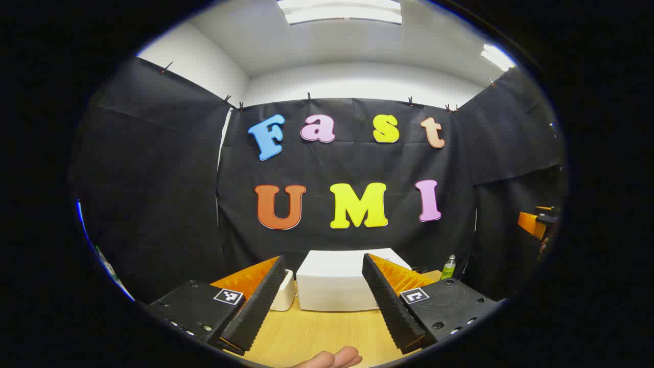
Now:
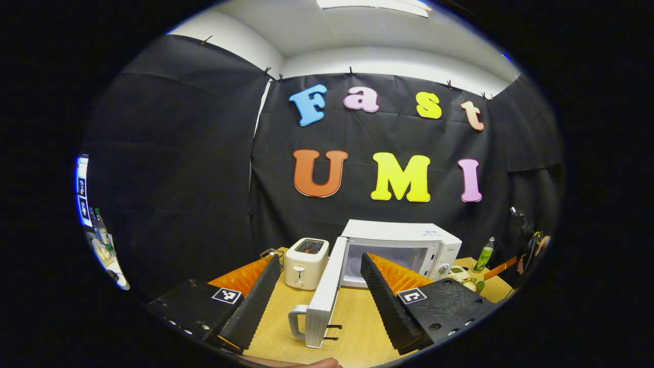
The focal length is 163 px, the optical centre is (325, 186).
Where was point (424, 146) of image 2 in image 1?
[380, 173]
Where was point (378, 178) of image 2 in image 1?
[336, 208]
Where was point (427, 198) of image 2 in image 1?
[384, 222]
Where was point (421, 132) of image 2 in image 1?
[377, 158]
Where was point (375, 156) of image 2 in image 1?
[332, 188]
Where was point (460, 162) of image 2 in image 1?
[417, 184]
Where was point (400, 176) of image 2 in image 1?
[357, 205]
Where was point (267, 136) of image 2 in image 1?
[230, 171]
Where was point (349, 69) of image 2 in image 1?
[307, 95]
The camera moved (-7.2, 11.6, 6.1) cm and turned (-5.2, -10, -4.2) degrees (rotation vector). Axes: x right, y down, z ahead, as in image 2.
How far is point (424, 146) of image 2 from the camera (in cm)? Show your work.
Same point in image 1: (380, 173)
Lens distortion: too large to triangulate
Depth ~ 77.6 cm
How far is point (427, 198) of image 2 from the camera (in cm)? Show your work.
Same point in image 1: (384, 222)
Lens distortion: too large to triangulate
Depth ~ 74.3 cm
